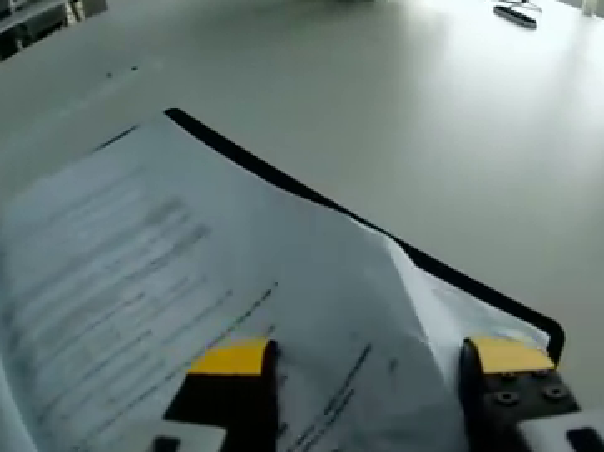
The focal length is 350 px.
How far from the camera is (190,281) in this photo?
0.155 metres

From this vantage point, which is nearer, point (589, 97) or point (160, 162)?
point (160, 162)

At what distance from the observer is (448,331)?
0.125m

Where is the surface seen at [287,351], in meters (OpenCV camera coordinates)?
(-0.007, 0.048, 0.129)

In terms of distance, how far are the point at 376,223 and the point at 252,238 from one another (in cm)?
6.6

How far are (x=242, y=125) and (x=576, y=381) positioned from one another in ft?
0.874

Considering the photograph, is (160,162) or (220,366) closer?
(220,366)

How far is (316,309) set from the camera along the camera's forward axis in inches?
5.51

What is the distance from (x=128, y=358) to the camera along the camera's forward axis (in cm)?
12.8

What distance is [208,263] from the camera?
16.2cm

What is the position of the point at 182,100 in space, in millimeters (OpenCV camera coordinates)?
(-113, -109, 292)

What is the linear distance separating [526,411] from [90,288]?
0.180 metres

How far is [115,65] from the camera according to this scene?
0.377 metres

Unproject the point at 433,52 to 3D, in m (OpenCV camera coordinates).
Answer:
(0.154, -0.209, 0.363)

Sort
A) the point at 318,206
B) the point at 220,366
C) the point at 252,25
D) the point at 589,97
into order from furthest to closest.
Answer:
the point at 252,25
the point at 589,97
the point at 318,206
the point at 220,366

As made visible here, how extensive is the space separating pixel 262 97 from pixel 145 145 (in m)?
0.109

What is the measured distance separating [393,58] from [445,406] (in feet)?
1.149

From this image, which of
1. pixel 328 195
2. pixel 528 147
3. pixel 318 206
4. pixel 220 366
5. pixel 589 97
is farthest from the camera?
pixel 589 97

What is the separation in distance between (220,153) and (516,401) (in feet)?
0.691

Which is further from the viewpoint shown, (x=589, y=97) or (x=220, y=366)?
(x=589, y=97)

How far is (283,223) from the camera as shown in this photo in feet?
0.577

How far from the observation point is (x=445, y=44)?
0.388m

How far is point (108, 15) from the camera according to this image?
647mm
